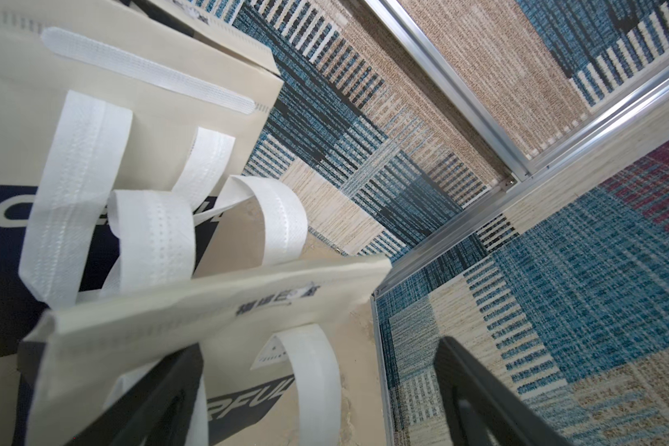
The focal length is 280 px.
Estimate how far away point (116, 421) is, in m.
0.06
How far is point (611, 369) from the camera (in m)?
0.32
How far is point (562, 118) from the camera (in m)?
0.48
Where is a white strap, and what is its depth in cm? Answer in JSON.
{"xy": [94, 126], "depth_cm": 12.8}
